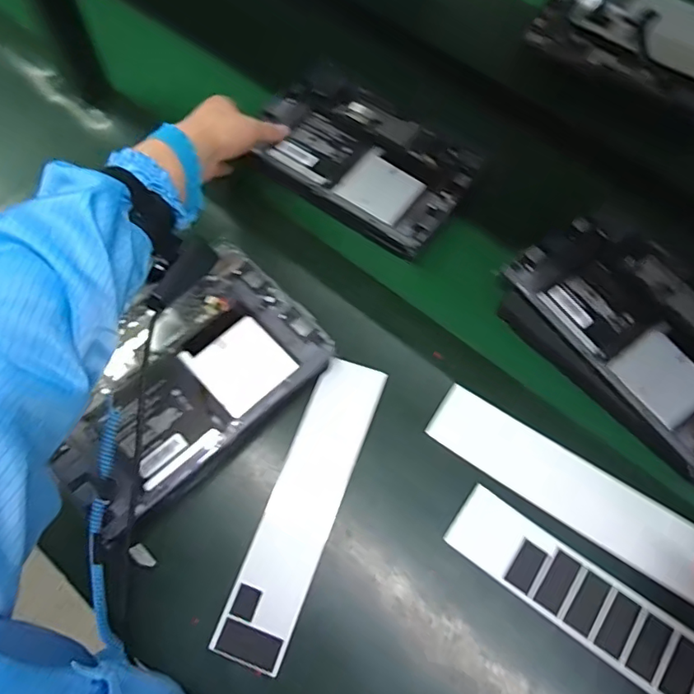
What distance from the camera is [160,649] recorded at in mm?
418

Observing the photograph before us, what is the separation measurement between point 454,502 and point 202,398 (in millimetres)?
240

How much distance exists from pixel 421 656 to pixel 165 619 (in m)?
0.208

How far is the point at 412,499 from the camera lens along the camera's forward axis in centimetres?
46.8

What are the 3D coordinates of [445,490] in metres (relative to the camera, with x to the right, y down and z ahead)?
(0.087, 0.126, 0.470)

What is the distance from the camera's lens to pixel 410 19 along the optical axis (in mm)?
1263

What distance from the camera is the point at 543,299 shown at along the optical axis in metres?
0.536

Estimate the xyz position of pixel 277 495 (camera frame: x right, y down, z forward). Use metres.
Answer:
(-0.062, 0.131, 0.471)

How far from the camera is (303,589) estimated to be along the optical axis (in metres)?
0.440

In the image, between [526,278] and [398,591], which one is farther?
[526,278]

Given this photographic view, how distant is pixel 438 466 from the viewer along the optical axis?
478 mm

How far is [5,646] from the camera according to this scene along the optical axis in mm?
233

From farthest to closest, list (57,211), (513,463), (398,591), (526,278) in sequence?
(526,278) → (513,463) → (398,591) → (57,211)

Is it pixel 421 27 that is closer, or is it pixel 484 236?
pixel 484 236

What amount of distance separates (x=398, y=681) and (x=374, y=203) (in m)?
0.453

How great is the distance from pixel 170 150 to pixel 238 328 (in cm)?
16.7

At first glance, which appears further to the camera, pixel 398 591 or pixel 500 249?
pixel 500 249

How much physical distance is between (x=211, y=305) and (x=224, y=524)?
205 millimetres

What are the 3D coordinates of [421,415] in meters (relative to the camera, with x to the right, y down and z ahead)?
(0.069, 0.064, 0.499)

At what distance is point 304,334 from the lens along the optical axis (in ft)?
1.672

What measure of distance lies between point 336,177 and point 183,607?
17.89 inches

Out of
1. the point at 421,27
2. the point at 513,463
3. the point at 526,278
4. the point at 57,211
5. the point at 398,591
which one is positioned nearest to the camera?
the point at 57,211

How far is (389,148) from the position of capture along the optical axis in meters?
0.620
